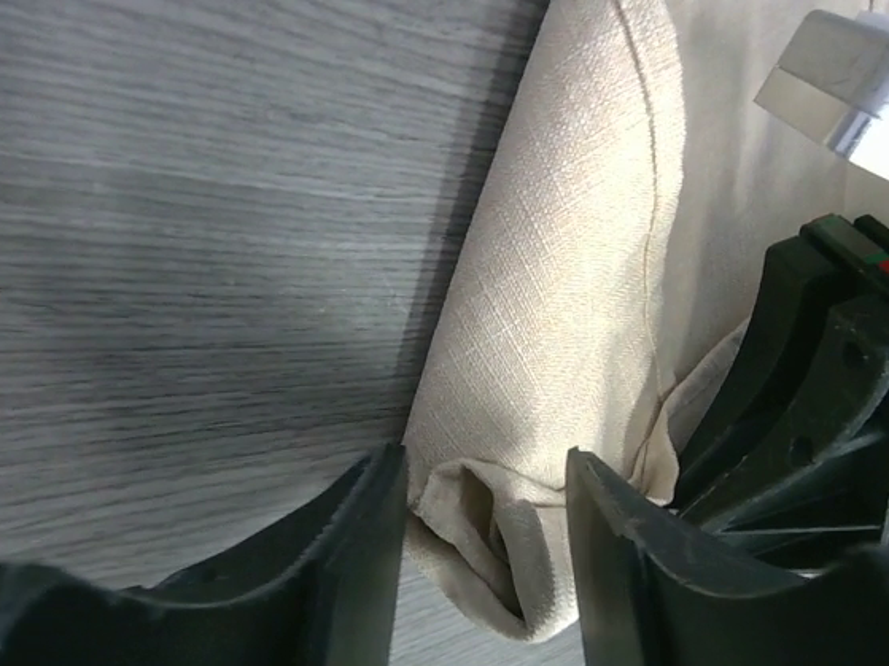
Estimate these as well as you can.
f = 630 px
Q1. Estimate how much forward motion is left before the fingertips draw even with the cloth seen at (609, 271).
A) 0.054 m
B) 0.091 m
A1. A)

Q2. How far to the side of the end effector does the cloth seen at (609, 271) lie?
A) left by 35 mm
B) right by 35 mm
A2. B)

